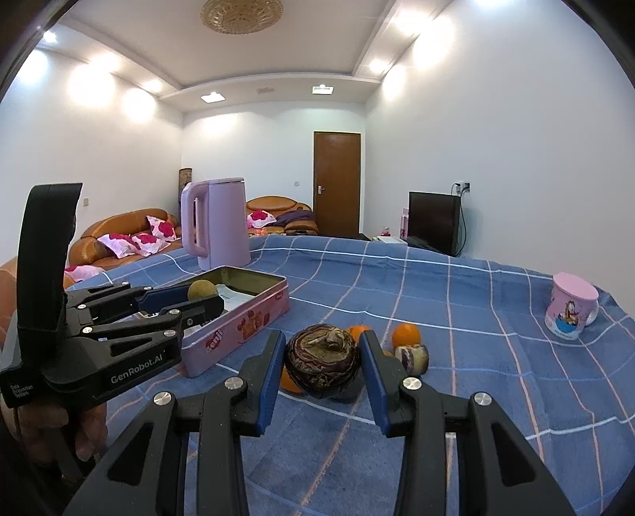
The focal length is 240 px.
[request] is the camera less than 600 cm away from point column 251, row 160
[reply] Yes
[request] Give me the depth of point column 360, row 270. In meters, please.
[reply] Roughly 0.48 m
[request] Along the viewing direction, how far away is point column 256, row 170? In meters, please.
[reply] Roughly 4.05 m
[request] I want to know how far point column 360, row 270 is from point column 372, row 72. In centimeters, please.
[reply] Roughly 366 cm
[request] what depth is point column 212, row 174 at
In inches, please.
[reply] Roughly 157 in
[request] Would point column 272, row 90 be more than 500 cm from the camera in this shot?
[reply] No
